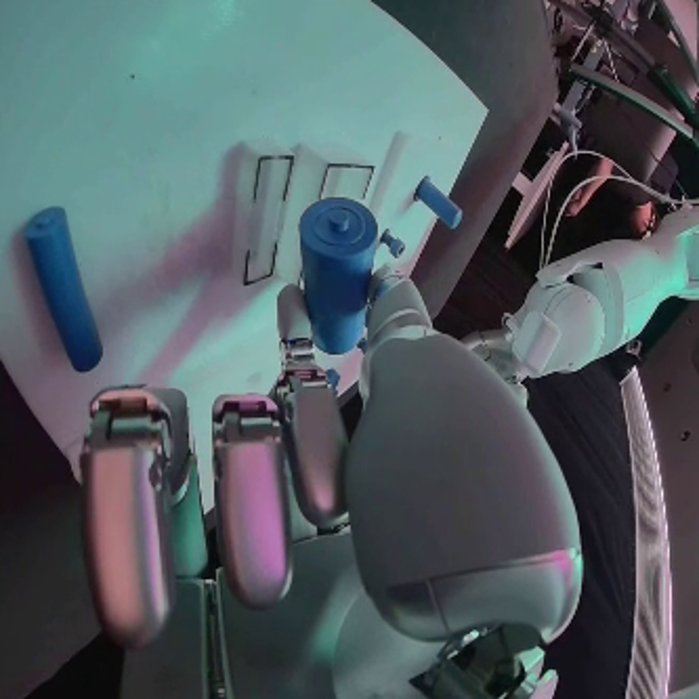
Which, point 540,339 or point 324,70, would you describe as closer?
point 324,70

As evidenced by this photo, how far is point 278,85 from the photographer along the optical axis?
0.095 meters

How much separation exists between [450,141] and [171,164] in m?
0.237

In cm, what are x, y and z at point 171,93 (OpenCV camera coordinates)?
(-5.9, -6.8, 6.8)

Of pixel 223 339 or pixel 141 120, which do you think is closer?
pixel 141 120

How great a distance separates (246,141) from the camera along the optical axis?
0.102m

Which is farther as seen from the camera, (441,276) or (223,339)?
(441,276)

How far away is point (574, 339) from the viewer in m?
0.271

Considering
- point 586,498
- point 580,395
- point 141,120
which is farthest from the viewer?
point 580,395

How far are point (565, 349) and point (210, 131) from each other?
37.2 cm

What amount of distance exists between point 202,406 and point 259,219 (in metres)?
0.119

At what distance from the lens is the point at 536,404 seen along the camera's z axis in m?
1.423

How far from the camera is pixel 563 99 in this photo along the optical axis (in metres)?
0.804

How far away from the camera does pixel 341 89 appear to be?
11.7cm

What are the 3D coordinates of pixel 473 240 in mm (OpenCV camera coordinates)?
(280, -202, 586)

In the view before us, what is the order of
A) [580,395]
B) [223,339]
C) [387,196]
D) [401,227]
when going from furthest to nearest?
[580,395] → [401,227] → [387,196] → [223,339]

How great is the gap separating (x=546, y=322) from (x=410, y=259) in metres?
0.171

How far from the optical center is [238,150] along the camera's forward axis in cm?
10.1

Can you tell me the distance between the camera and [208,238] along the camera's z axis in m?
0.116

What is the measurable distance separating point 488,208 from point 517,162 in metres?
0.110

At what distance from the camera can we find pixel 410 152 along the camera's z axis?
0.190 metres

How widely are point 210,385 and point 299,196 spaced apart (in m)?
0.118

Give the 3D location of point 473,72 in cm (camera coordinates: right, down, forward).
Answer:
(10.5, -19.5, 18.6)
